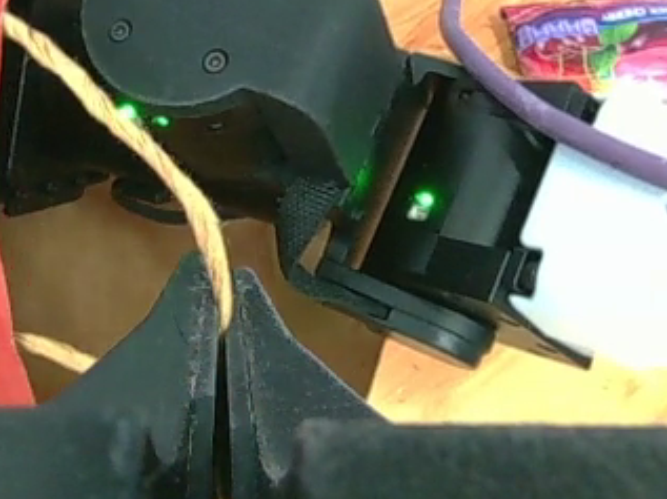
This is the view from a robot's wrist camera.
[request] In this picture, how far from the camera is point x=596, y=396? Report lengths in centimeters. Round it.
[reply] Close to 43 centimeters.
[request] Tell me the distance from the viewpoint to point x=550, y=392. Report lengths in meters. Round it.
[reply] 0.43 meters, roughly.
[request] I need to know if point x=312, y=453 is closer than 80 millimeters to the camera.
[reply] Yep
